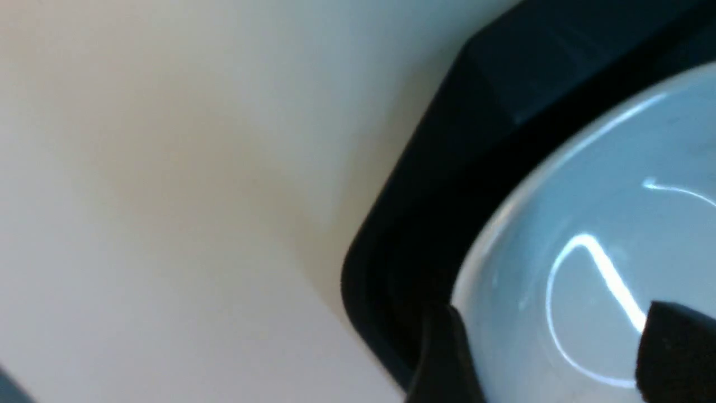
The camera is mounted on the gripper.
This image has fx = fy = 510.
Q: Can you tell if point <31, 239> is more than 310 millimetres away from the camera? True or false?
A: false
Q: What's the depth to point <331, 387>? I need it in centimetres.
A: 17.0 centimetres
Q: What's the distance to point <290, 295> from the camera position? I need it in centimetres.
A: 16.3 centimetres
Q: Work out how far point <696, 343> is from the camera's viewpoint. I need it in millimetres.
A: 91 millimetres
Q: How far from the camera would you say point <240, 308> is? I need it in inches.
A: 6.4 inches
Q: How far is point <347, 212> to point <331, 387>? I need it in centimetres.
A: 6.0 centimetres
